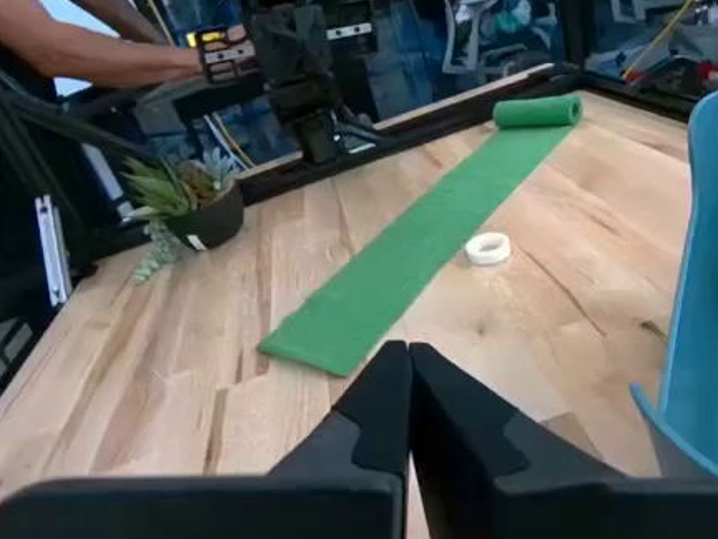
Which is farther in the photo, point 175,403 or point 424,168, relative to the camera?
point 424,168

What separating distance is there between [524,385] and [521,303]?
8.0 cm

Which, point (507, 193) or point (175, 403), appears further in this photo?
point (507, 193)

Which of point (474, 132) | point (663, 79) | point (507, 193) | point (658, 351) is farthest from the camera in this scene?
point (474, 132)

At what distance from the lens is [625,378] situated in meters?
0.29

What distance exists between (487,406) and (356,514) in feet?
0.15

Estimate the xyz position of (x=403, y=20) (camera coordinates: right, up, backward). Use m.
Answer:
(0.083, 0.468, -1.013)

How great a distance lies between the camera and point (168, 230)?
2.108 ft

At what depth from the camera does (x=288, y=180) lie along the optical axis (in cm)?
74.8

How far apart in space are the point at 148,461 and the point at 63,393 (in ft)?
0.54

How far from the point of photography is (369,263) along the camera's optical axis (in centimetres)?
49.5

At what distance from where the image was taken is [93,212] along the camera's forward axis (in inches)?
30.48

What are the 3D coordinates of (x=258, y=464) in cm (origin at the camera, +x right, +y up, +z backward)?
(-6.1, -11.8, -32.4)

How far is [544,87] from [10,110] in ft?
2.28

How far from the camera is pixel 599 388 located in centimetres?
29.3

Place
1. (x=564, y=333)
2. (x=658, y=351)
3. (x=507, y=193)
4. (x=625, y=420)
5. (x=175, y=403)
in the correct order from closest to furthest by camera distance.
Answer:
1. (x=625, y=420)
2. (x=658, y=351)
3. (x=564, y=333)
4. (x=175, y=403)
5. (x=507, y=193)

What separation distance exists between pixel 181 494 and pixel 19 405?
1.782ft

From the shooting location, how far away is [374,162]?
2.419 ft

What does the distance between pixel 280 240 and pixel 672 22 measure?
10.649 feet

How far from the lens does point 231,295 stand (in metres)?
0.53

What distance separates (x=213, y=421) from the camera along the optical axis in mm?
374

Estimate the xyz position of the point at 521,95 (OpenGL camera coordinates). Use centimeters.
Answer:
(22.9, 24.5, -76.0)

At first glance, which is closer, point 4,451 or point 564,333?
point 564,333
